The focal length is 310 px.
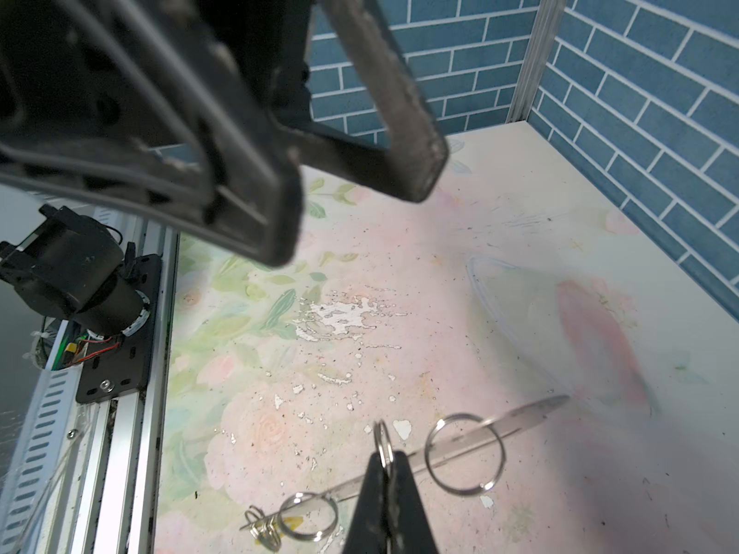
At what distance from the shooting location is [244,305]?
16.98 inches

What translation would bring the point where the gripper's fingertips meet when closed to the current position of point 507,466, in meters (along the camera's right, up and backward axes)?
(0.136, -0.126, -0.211)

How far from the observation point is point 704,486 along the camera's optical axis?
0.284 meters

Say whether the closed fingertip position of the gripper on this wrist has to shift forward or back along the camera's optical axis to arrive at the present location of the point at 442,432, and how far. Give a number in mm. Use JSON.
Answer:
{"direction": "forward", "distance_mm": 233}

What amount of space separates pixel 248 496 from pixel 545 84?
2.692 feet

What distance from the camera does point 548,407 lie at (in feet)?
1.095

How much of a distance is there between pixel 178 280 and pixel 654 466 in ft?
2.010

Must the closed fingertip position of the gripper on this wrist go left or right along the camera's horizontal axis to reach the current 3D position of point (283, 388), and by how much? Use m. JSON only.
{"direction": "left", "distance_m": 0.102}

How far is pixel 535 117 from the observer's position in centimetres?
68.8

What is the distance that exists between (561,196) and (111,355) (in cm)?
69.5

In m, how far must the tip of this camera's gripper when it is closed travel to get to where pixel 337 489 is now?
0.254

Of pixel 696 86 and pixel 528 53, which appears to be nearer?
pixel 696 86

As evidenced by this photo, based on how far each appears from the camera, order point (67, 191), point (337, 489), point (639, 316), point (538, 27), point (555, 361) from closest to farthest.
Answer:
point (67, 191), point (337, 489), point (555, 361), point (639, 316), point (538, 27)

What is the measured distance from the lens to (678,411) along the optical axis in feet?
1.064

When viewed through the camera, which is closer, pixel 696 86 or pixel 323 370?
pixel 323 370

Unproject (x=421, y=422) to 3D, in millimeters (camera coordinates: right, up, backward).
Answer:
(57, -149, -332)

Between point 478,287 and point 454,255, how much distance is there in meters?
0.061

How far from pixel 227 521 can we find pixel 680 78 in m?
0.740

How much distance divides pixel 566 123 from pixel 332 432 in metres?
0.677

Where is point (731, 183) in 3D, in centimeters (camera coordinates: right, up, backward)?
(46.7, 11.4, -38.4)

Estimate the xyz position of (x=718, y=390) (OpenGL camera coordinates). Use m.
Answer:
(0.403, -0.122, -0.335)

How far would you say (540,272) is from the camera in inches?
17.39

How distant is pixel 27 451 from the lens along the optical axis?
336mm

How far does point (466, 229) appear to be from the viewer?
19.59 inches

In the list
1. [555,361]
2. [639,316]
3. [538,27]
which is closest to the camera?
[555,361]

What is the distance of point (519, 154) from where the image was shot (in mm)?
607

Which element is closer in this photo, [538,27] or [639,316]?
[639,316]
